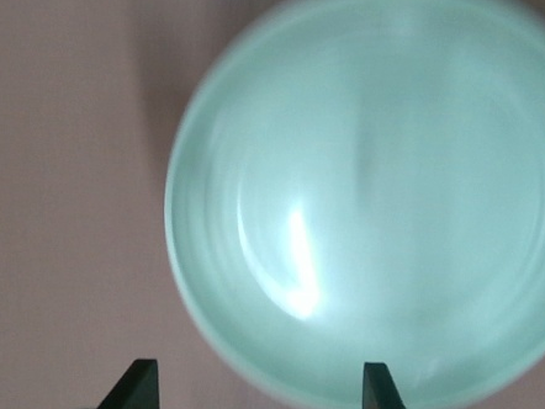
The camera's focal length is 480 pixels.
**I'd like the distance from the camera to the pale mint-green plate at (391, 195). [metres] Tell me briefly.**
Somewhere near 0.232 m.

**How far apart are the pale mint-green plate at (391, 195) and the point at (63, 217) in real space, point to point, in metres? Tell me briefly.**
Estimated: 0.166 m.

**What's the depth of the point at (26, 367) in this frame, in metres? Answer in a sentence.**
I'd estimate 0.270 m.

